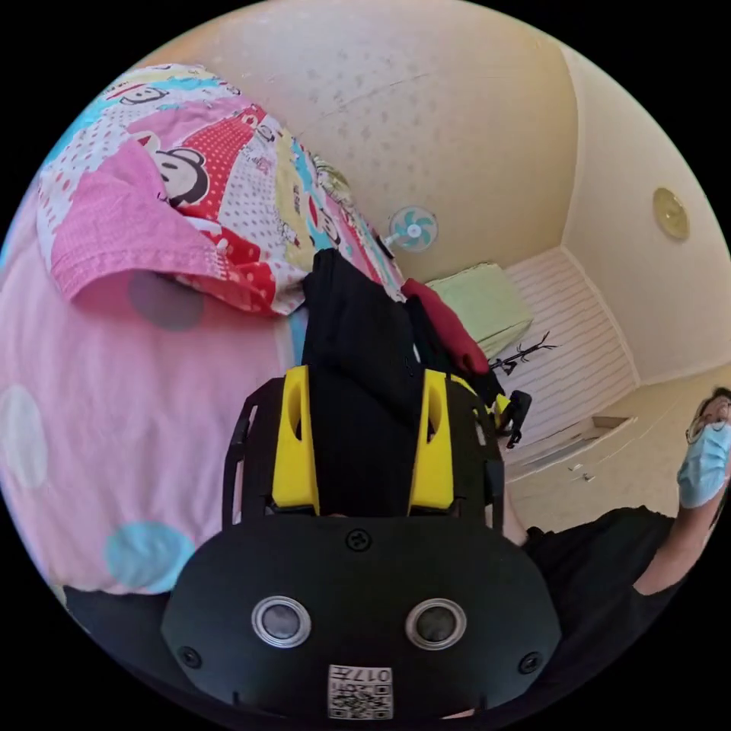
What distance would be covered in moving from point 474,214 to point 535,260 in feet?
4.310

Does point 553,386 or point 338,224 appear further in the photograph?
point 553,386

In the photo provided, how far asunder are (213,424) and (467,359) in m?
0.605

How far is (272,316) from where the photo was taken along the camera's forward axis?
20.1 centimetres

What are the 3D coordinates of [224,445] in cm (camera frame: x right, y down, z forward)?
(-9.6, 5.0, 11.7)

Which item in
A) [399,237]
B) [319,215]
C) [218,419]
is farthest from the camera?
[399,237]

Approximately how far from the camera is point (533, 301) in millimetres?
2052

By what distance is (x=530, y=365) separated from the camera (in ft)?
6.530

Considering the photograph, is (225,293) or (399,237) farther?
(399,237)

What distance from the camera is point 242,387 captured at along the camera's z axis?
0.146 metres

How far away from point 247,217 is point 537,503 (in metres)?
1.603

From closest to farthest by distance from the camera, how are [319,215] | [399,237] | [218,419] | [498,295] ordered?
[218,419]
[319,215]
[399,237]
[498,295]

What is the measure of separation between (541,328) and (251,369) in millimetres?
2790

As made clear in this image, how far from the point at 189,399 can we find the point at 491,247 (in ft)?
8.748

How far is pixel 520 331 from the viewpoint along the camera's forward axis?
193.5 cm

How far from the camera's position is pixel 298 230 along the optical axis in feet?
1.160

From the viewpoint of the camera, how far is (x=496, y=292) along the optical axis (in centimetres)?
201.3

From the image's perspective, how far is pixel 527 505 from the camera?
0.898 m

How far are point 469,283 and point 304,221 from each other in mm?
2202

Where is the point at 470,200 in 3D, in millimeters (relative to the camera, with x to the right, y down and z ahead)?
(862, -1455, 1377)

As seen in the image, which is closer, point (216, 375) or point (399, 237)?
point (216, 375)

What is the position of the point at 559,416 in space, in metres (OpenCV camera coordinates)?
(2.051, 0.505, 1.760)

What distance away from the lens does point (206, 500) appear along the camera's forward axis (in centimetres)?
9.2
